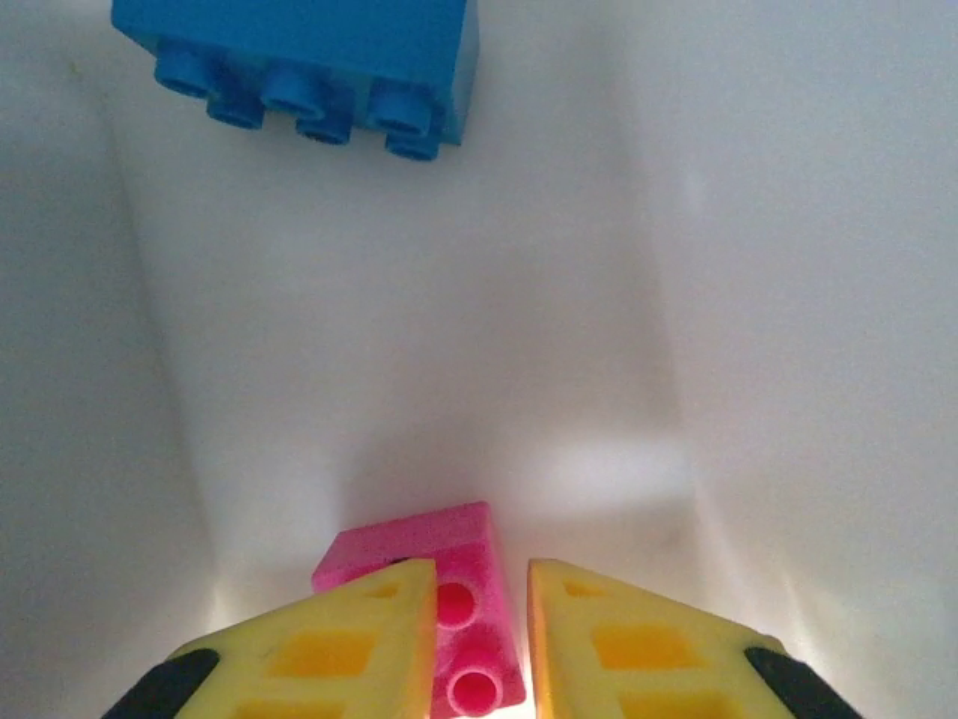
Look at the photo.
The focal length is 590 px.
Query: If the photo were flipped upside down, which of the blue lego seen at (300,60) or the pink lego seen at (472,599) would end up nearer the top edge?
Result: the pink lego
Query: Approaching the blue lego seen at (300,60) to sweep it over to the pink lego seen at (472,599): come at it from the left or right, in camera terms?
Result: left
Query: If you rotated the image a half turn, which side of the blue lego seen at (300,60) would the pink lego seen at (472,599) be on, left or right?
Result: left
